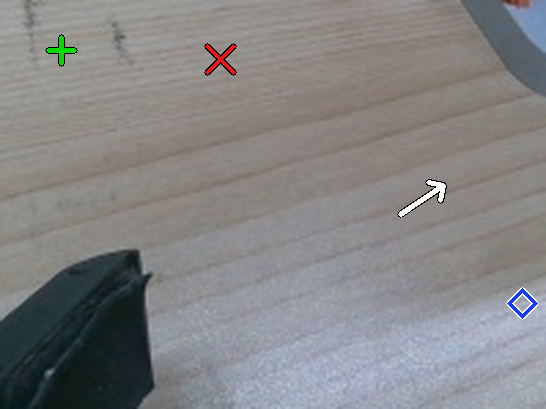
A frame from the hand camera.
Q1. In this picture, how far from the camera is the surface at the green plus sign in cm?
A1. From the viewpoint of this photo, the surface at the green plus sign is 15.8 cm away.

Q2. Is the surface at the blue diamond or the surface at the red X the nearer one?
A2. Looking at the surface at the blue diamond and the surface at the red X, the camera sits closer to the surface at the blue diamond.

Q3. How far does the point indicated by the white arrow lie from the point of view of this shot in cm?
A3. The scene depth at the point indicated by the white arrow is 14.1 cm.

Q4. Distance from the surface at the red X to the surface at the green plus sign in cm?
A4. Taking depth into account, the surface at the green plus sign and the surface at the red X are 4.0 cm apart.

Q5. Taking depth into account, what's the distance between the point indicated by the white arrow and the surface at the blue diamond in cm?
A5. The distance separating the point indicated by the white arrow and the surface at the blue diamond is roughly 3.4 cm.

